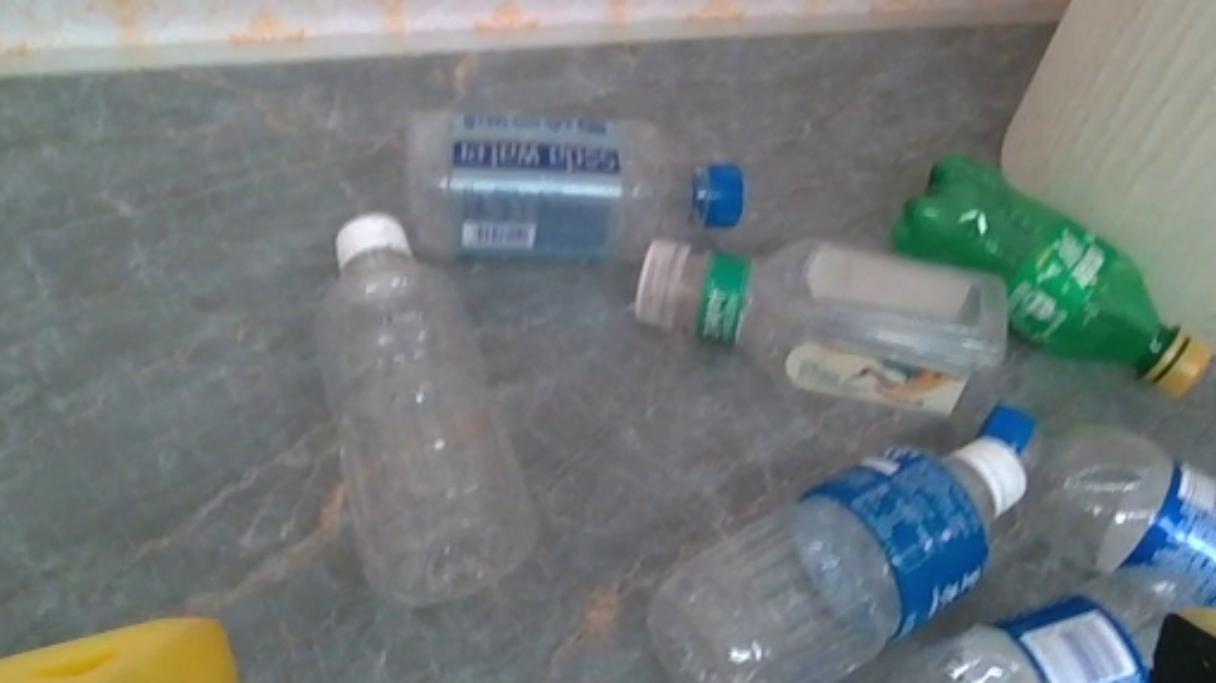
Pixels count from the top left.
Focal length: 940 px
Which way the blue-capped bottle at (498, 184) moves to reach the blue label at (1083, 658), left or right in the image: right.
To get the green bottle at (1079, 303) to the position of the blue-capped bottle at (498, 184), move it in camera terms 0.27 metres left, 0.05 metres up and 0.03 metres back.
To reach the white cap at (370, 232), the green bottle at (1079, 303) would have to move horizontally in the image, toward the left.
